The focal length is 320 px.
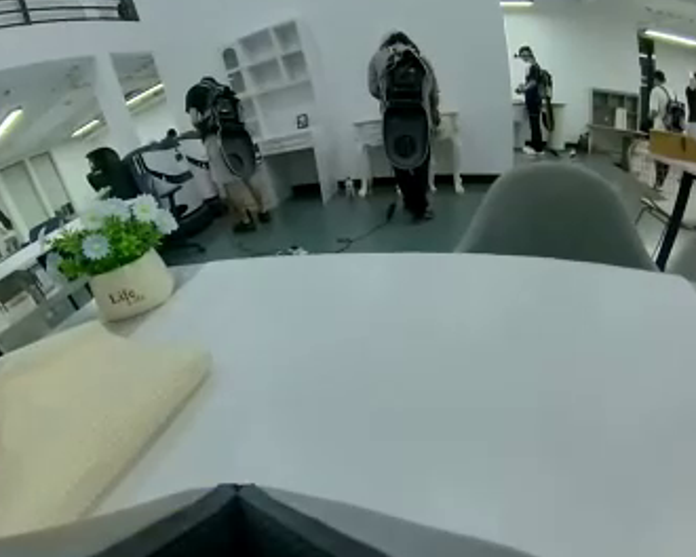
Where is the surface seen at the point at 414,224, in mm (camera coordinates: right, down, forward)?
(522, -419, 2622)

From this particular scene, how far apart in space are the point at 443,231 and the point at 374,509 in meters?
2.451

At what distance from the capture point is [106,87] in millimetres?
2847

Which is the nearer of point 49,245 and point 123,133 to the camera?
point 49,245

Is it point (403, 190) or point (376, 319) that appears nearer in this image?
point (376, 319)

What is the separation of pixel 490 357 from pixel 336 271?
226 mm

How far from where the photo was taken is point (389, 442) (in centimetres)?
20.4

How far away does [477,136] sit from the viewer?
10.780 feet

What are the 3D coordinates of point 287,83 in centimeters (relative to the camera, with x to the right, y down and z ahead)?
(-51.8, -209.8, 320.9)

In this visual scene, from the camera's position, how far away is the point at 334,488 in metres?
0.173

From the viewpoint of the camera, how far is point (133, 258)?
37.6cm

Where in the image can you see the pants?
[55,425]

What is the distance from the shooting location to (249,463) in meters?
0.187

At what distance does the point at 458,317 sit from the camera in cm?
32.8

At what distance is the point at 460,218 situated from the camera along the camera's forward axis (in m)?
2.664

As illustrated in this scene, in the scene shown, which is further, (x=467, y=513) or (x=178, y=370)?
(x=178, y=370)

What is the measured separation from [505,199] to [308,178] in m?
3.469

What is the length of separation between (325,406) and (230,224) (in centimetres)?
336.3
